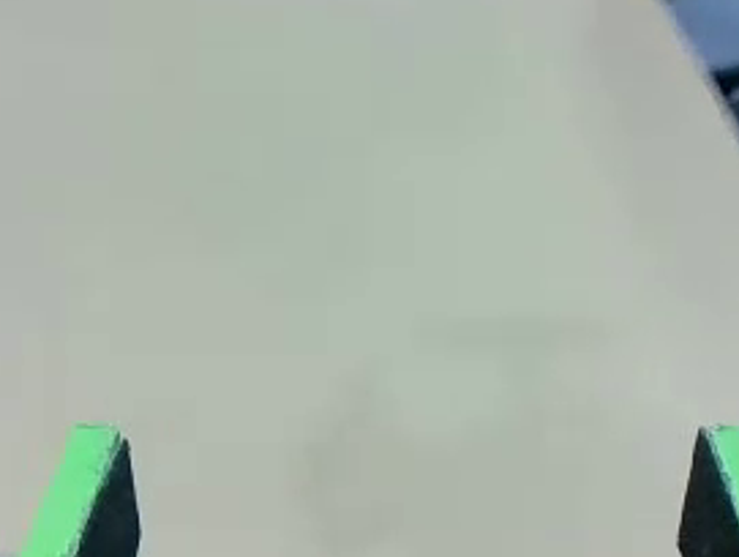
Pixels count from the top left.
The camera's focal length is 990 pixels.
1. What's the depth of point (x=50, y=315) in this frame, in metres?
0.376 m.
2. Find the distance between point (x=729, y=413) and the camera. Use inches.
19.4 in.
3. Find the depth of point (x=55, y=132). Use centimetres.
38.3 cm.
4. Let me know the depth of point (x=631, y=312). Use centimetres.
47.5 cm.
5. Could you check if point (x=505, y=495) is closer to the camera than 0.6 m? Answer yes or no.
Yes.
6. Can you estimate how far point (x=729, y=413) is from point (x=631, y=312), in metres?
0.083 m.
